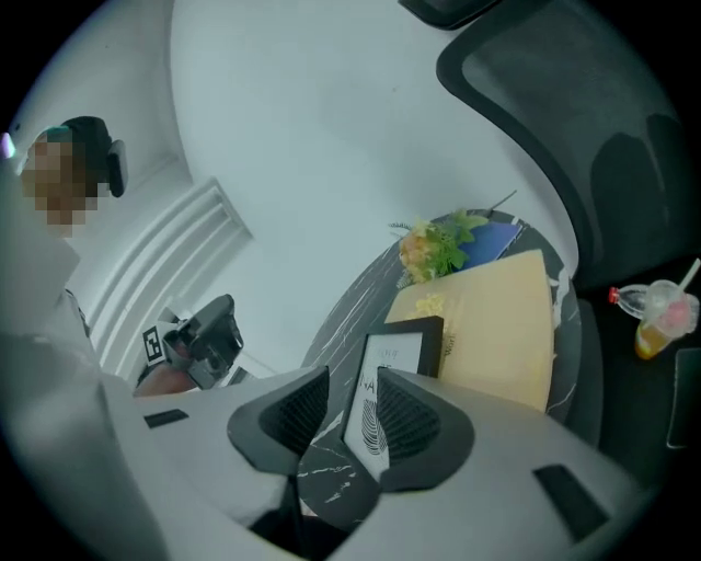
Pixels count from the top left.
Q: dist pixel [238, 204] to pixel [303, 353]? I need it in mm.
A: 1434
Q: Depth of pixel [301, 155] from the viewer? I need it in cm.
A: 59.6
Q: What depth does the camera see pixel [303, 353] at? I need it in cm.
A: 144.1
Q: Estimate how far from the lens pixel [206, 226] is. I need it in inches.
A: 48.6
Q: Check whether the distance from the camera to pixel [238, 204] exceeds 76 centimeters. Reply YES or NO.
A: YES
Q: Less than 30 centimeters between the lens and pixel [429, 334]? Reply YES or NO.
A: YES
